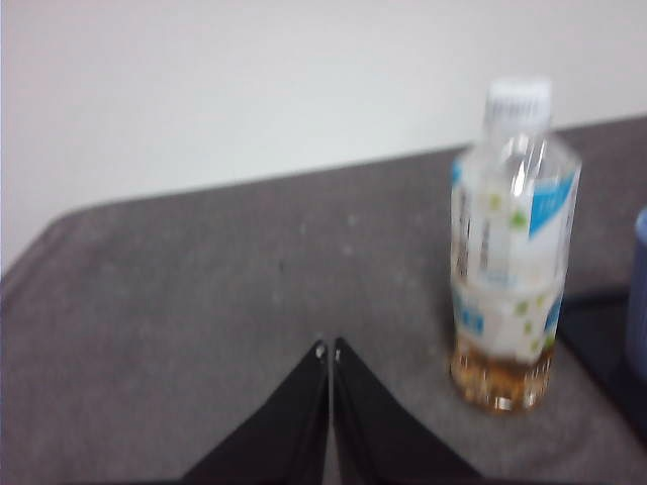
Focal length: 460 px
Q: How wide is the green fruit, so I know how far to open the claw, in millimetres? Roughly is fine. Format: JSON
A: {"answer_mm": null}
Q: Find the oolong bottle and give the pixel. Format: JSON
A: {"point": [510, 248]}
